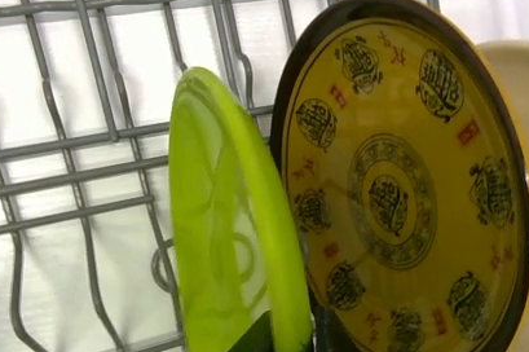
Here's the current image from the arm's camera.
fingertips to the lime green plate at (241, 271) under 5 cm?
No.
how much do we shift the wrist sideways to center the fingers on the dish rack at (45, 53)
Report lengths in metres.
Just about 0.11 m to the left.
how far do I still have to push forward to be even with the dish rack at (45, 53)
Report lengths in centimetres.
Close to 12 cm.
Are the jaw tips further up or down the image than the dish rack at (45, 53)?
In the image, the jaw tips appear further down.
